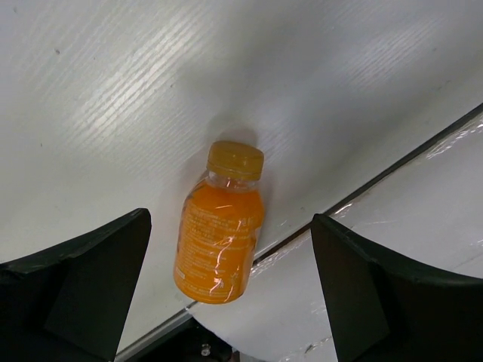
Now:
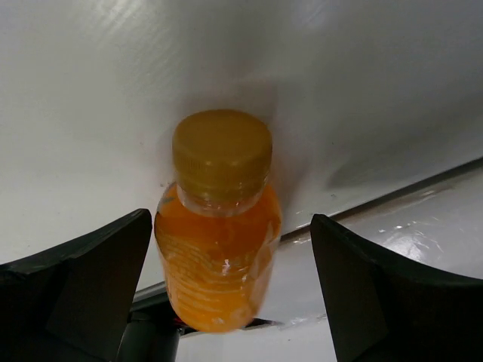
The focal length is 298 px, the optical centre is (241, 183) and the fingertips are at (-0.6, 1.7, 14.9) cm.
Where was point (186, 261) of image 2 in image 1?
[208, 228]
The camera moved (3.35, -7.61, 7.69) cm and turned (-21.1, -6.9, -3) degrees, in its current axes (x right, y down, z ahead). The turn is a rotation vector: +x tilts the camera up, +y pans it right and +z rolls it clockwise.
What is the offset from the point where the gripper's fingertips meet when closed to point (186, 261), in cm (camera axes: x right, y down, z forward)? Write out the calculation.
Same point in image 1: (208, 228)
Lens distortion: small
With the camera's turn undone = (208, 228) rotated by (21.1, 6.9, 3) degrees = (245, 116)
Disparity in y = 116 − 261 = -145 px
Pixels from centre = 116 − 183 = -67 px
Depth = (focal length × move down − pixels from centre × move ahead) / disparity = (298 × (-7.61) − (-67) × 7.69) / (-145) = (-2267.78 − (-515.23)) / (-145) = -1752.55 / (-145) = 12.1 cm
Right of the camera = (x − centre x) × depth / focal length = (186 − 241) × 12.1 / 298 = -2.2 cm
Down from the camera = (y − centre y) × depth / focal length = (261 − 183) × 12.1 / 298 = 3.2 cm
Offset = (right, down, depth) − fingertips = (-2.2, 3.2, 12.1) − (-0.6, 1.7, 14.9) = (-1.6, 1.5, -2.8) cm
If I closed now, would that point be between the fingertips? maybe
